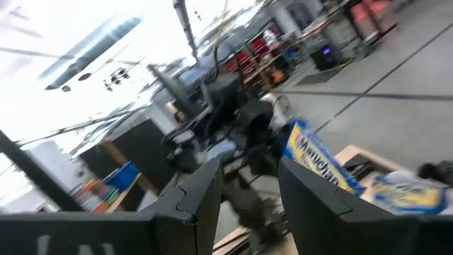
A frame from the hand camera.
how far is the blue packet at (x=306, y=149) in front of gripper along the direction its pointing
Roughly 18.3 centimetres.
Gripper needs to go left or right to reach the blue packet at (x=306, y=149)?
Right.
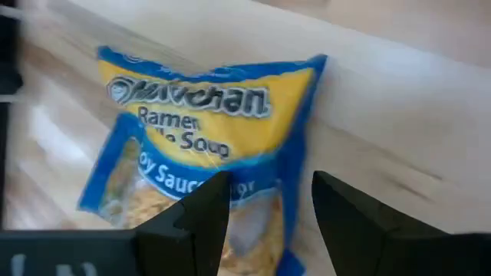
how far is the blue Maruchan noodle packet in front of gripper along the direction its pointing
Roughly 1.2 centimetres.
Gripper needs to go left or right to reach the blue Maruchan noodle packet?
Left.
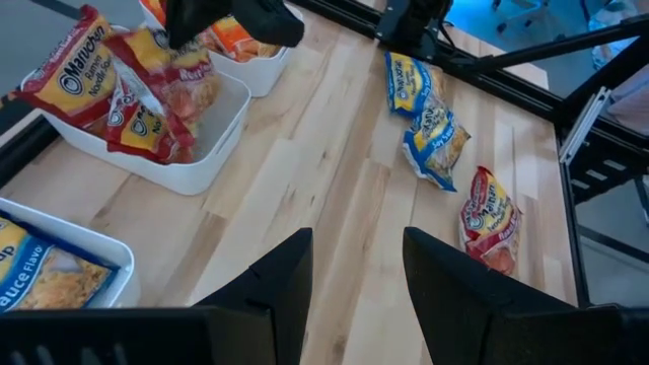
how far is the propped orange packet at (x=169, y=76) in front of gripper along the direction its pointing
Roughly 21.7 centimetres.
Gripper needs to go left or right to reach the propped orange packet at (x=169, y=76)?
Left.
